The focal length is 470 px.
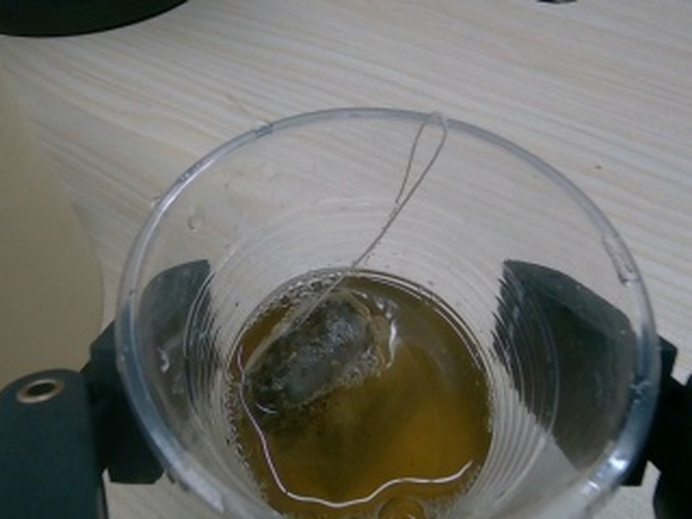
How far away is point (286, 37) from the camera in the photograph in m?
0.276

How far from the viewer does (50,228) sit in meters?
0.136

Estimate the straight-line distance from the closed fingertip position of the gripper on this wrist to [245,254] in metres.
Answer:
0.027

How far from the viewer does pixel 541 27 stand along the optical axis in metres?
0.296

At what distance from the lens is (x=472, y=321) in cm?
12.4

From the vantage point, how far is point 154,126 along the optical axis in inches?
8.82

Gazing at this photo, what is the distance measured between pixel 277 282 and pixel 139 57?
0.204 meters

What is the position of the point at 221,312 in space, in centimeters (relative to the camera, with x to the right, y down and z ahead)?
(-3.0, 1.3, 11.0)

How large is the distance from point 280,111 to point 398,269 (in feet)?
0.444

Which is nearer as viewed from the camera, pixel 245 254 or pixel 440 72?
pixel 245 254

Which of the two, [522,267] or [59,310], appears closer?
[522,267]

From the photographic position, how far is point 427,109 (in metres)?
0.242

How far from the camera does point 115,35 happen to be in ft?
0.888

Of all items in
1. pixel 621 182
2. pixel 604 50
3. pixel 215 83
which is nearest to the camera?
pixel 621 182

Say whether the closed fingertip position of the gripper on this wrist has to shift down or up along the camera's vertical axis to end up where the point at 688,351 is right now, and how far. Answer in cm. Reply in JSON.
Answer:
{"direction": "down", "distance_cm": 2.3}

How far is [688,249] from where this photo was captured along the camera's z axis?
196 mm

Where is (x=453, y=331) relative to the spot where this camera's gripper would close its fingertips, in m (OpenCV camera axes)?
(0.027, 0.011, 0.014)

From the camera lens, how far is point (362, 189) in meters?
0.116

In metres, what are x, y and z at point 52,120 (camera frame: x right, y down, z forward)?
(-0.147, -0.070, 0.224)

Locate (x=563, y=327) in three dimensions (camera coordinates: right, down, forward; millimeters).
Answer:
(41, 13, 91)

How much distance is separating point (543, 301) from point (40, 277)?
13.3 cm

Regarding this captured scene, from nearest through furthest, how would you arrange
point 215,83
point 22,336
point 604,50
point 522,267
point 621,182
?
point 522,267
point 22,336
point 621,182
point 215,83
point 604,50

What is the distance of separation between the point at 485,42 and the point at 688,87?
0.357ft

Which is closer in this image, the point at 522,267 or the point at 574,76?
the point at 522,267

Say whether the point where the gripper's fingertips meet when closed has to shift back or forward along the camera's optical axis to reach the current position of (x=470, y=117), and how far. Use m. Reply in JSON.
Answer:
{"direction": "forward", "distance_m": 0.126}

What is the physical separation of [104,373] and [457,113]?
215 millimetres

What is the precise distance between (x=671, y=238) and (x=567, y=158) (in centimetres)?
5.5
